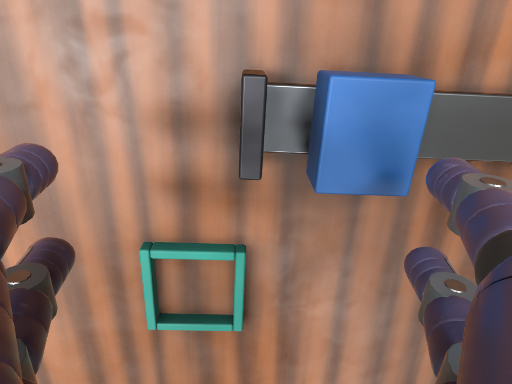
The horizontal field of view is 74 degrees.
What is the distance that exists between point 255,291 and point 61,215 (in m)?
0.162

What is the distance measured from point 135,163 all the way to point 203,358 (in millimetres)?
195

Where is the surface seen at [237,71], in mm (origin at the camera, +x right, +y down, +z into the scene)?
(-12, -76, 214)

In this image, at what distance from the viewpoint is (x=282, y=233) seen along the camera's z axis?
0.263m

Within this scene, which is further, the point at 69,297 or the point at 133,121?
the point at 69,297

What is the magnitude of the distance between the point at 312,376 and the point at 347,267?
12.9 centimetres

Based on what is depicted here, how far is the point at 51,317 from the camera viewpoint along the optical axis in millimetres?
126

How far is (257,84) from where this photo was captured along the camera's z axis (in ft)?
0.589

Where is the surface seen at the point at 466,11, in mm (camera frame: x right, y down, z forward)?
(126, -108, 204)

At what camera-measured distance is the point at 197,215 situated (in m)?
0.255

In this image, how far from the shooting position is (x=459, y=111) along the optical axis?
0.220 meters

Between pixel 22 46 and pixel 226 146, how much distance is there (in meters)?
0.137

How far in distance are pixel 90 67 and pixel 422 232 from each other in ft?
0.865

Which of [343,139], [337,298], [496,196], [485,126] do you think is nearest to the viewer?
[496,196]

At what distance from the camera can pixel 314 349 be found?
12.39 inches

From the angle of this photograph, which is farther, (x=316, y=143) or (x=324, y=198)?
(x=324, y=198)

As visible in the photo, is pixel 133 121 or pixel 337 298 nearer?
pixel 133 121

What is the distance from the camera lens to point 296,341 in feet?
1.017

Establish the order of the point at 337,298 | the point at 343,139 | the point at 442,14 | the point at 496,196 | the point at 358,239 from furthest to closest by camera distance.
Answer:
1. the point at 337,298
2. the point at 358,239
3. the point at 442,14
4. the point at 343,139
5. the point at 496,196

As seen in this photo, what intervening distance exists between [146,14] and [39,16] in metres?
0.063

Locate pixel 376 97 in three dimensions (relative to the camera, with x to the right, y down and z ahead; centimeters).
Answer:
(6.1, -4.8, 17.3)

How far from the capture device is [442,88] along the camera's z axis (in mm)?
222

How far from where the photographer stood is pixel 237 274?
0.864 ft
